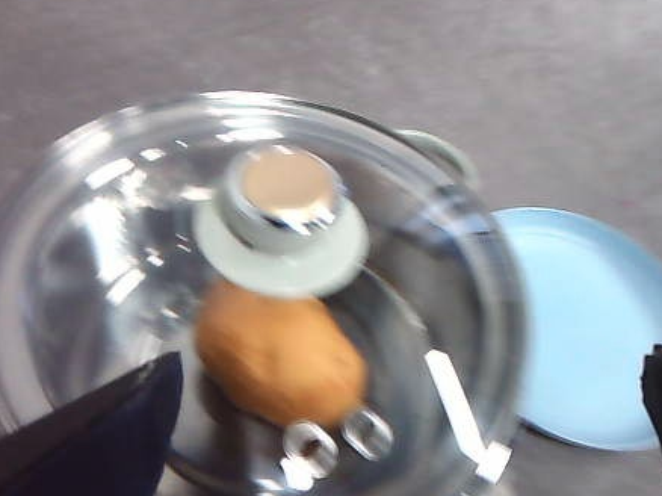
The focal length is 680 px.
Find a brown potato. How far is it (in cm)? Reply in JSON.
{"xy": [280, 354], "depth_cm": 33.5}
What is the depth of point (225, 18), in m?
0.663
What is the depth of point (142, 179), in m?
0.357
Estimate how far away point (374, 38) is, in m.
0.700
